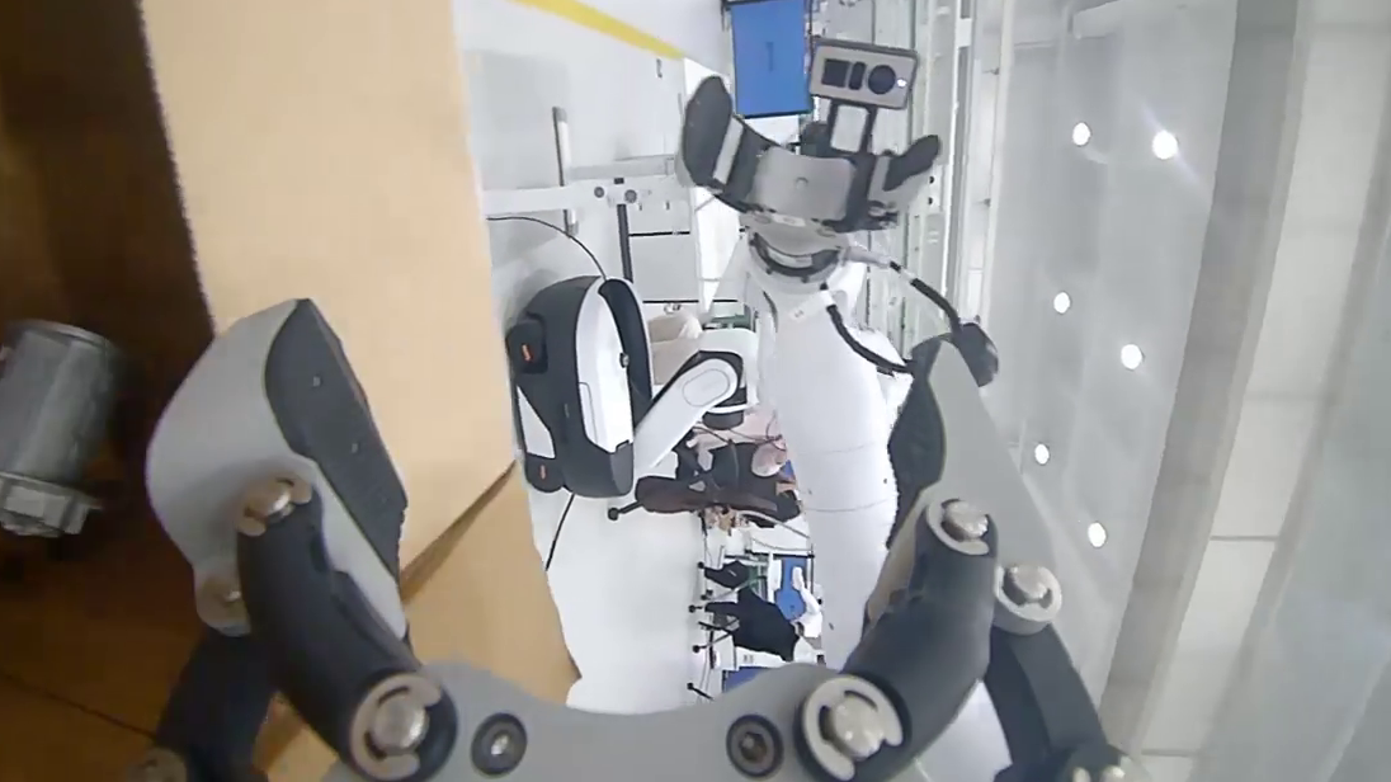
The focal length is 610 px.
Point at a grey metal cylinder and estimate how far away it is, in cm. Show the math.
Position in the image: (31, 436)
Edge pixels: (0, 525), (48, 321)
Apparent size = sqrt((48 - 0)**2 + (525 - 321)**2) = 210 px
Real size ~ 6.7 cm
Distance = focal length * real size / apparent size = 610 * 6.7 / 210 = 19.5 cm
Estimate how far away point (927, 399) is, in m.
0.105
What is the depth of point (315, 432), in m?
0.092
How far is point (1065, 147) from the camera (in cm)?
631.0
